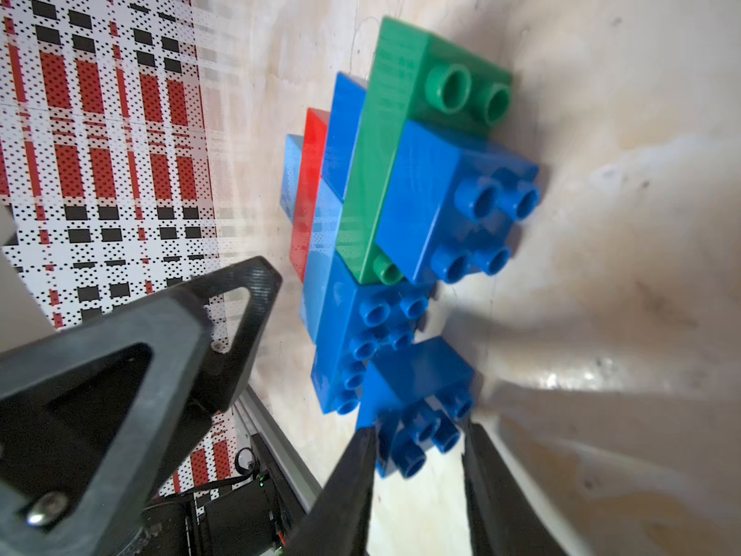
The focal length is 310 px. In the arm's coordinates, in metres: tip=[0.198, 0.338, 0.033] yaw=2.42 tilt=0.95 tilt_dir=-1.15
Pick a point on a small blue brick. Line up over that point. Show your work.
Small blue brick: pixel (415, 380)
Where the gripper would land: (416, 451)
Gap right in the picture ≈ -0.004 m
Gap up in the picture ≈ 0.019 m
Picture right, in the arm's axes = (cos(yaw), sin(yaw)) = (cos(2.42), sin(2.42)) = (-0.751, 0.661)
Picture up, in the arm's axes = (-sin(yaw), cos(yaw)) = (-0.661, -0.751)
Move = gap right × picture right + gap up × picture up = -0.004 × (-0.751, 0.661) + 0.019 × (-0.661, -0.751) = (-0.010, -0.017) m
New position = tip + move = (0.198, 0.338) + (-0.010, -0.017) = (0.188, 0.321) m
Distance to move = √((-0.010)² + (-0.017)²) = 0.01972 m
Already lined up (within 0.02 m)? 0.01972 < 0.02, so yes
